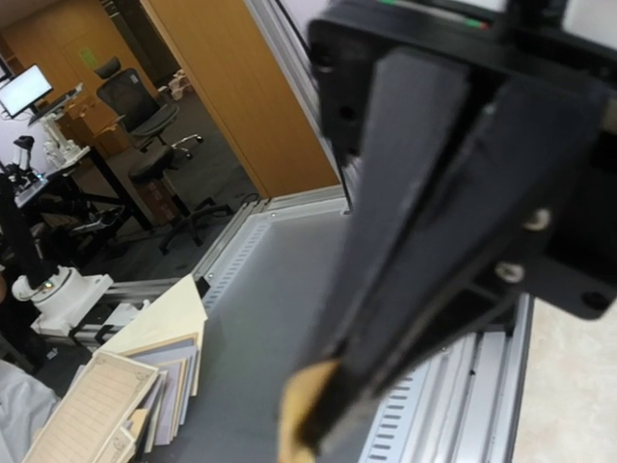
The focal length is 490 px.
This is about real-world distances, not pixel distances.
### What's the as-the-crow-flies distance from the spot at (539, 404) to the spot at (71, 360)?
distance from the spot at (539, 404) to the spot at (71, 360) is roughly 2808 mm

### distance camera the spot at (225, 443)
The spot at (225, 443) lies at roughly 515 mm from the camera.

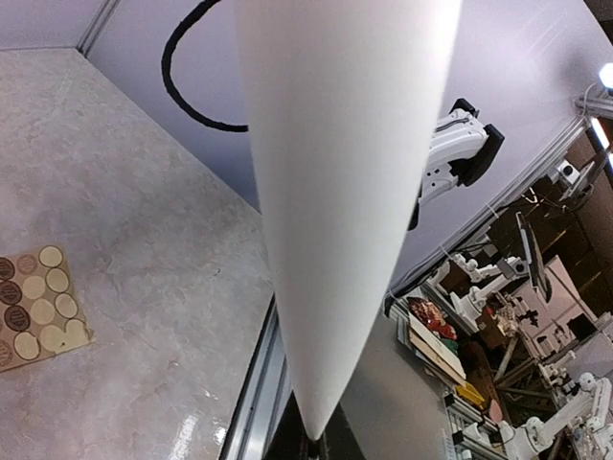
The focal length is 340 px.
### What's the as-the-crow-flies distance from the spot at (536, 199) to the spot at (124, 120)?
distance from the spot at (536, 199) to the spot at (124, 120) is roughly 915 mm

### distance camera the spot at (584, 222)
The spot at (584, 222) lies at roughly 3551 mm from the camera.

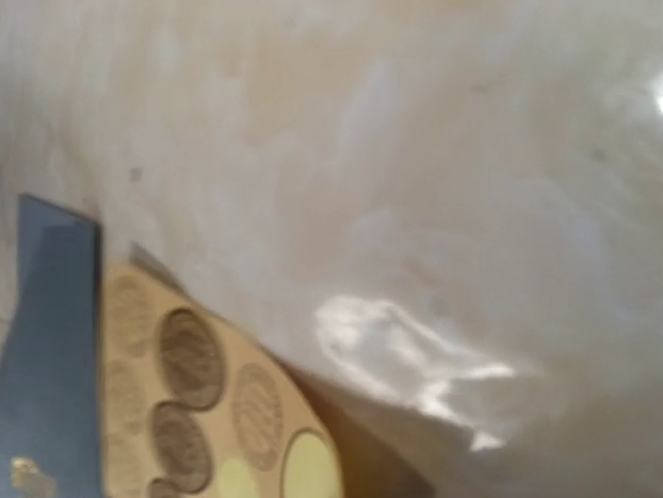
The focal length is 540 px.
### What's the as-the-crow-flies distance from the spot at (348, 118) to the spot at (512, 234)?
distance from the spot at (348, 118) to the spot at (512, 234) is roughly 37 mm

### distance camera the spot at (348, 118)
The spot at (348, 118) lies at roughly 95 mm from the camera.

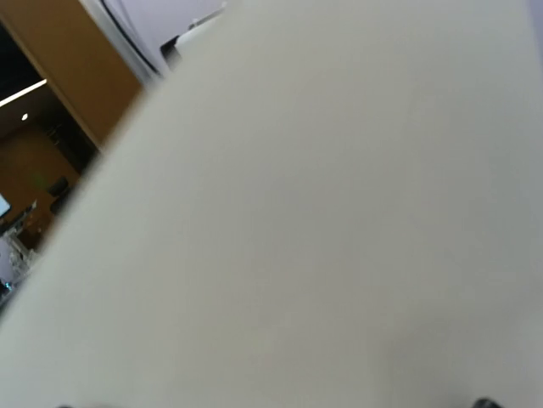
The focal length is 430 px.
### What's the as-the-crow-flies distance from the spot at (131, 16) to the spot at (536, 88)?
distance from the spot at (131, 16) to the spot at (536, 88) is roughly 725 mm

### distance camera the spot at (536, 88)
The spot at (536, 88) lies at roughly 135 mm from the camera.

